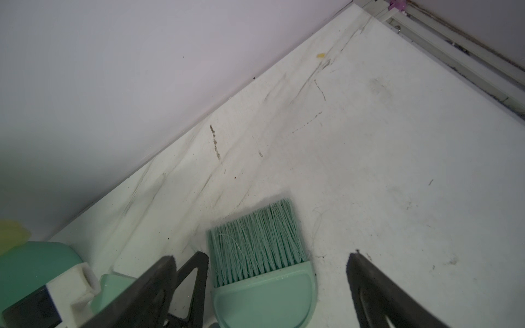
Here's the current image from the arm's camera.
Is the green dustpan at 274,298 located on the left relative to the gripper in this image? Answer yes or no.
No.
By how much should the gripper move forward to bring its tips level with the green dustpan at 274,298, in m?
0.05m.
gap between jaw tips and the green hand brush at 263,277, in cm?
13cm.
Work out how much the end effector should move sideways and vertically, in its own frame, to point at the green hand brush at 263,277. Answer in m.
0.01m right; 0.11m down.
